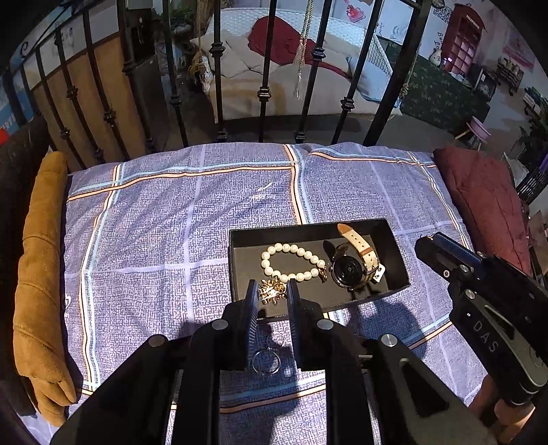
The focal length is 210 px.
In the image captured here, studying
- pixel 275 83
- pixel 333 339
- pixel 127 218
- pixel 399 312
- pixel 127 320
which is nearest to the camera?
pixel 333 339

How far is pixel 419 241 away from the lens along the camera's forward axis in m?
0.14

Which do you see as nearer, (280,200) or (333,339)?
(333,339)

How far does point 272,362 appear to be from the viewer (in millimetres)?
187

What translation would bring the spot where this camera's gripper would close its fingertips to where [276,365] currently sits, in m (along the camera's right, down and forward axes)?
(0.004, 0.105, 0.055)

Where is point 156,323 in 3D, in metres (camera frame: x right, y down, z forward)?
(-0.127, 0.101, 0.187)

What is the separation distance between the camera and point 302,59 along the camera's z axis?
1.202 ft

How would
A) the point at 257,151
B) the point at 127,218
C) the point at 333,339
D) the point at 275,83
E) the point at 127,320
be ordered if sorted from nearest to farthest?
the point at 333,339 < the point at 127,320 < the point at 127,218 < the point at 257,151 < the point at 275,83

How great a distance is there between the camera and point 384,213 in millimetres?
301

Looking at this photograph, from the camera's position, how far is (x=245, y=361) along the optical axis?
2.56 inches

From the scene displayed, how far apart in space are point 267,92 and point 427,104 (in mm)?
2254

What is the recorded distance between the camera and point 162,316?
0.19 metres

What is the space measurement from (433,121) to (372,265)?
103.93 inches

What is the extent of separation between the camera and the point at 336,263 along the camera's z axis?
247mm

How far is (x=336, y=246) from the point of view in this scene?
24.0cm

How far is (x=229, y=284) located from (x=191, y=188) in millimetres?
152

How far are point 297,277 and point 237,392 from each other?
5.73 inches

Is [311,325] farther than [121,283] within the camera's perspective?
No

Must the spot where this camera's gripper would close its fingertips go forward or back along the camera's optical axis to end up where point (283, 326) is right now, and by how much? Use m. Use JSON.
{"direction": "forward", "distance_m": 0.079}

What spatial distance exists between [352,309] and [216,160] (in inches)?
11.77

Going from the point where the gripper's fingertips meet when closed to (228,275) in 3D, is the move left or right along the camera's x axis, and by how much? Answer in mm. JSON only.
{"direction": "left", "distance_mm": 51}

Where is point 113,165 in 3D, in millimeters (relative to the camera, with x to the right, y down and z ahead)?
(-299, -123, 295)

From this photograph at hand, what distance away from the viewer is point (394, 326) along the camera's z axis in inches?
8.42

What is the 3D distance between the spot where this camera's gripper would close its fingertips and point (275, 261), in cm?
11.5

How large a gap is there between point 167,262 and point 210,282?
0.06 metres

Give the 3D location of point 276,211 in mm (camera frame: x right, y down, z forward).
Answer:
(5, -26, 283)

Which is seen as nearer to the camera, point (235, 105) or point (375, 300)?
point (375, 300)
